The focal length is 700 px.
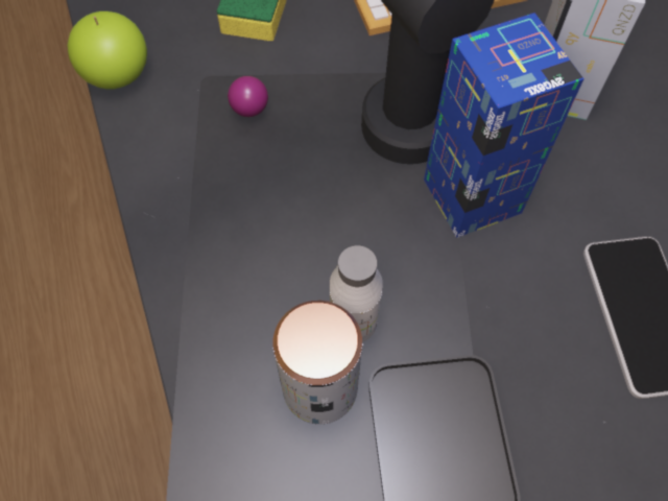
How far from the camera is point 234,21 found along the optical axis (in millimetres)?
796

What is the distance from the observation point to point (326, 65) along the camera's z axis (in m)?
0.80

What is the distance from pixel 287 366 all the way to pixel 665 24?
0.64 m

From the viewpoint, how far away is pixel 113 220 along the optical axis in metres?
1.73

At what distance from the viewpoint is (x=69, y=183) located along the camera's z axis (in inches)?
69.92

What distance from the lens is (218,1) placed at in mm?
844

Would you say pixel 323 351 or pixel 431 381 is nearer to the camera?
pixel 323 351

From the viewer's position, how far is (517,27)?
55.3 cm

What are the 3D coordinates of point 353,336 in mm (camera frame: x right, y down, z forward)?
(14, 63, 515)

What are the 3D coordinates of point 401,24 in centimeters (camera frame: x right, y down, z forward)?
(5.6, -18.8, 58.5)

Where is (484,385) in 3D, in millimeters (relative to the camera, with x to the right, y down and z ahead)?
(133, 119, 620)

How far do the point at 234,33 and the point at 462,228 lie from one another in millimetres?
359

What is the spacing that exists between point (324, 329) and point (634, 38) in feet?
1.83

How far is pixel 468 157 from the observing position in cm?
59.8

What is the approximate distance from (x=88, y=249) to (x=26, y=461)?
498 mm

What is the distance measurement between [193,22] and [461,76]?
403mm

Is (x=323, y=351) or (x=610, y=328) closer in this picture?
(x=323, y=351)

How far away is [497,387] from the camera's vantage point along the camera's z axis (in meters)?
0.62

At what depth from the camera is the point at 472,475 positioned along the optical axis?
1.915ft

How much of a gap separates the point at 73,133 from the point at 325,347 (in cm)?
154.8
